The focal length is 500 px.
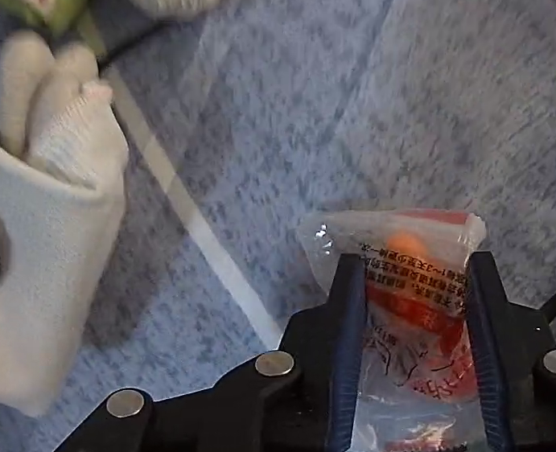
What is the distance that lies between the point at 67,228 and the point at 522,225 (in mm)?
134

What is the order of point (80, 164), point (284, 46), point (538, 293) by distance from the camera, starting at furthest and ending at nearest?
1. point (284, 46)
2. point (538, 293)
3. point (80, 164)

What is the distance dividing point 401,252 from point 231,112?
0.077m

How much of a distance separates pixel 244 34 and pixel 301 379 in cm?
12.6

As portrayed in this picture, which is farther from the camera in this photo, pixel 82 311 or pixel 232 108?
pixel 232 108

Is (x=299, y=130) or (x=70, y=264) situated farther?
(x=299, y=130)

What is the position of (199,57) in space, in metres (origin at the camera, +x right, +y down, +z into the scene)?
(-0.030, -0.057, 0.167)

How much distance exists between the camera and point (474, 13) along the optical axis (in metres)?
0.159

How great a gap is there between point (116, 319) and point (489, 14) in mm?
170

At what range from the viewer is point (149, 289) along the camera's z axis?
15.8 centimetres

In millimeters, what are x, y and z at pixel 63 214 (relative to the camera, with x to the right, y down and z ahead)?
(-49, -1, 105)

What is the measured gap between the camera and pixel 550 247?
0.145 meters

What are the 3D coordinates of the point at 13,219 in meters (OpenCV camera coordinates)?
(-0.062, 0.001, 0.104)

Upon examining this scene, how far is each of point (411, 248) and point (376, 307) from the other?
0.058 ft

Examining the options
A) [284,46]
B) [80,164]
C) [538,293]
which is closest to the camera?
[80,164]

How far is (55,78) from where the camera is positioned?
0.109 metres

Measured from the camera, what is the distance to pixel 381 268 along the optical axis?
12.3 centimetres

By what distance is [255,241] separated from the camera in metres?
0.157

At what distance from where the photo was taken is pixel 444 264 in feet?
0.381

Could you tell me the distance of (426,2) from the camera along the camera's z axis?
0.162 metres

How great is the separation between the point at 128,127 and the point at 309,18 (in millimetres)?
75

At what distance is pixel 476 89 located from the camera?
0.156 metres
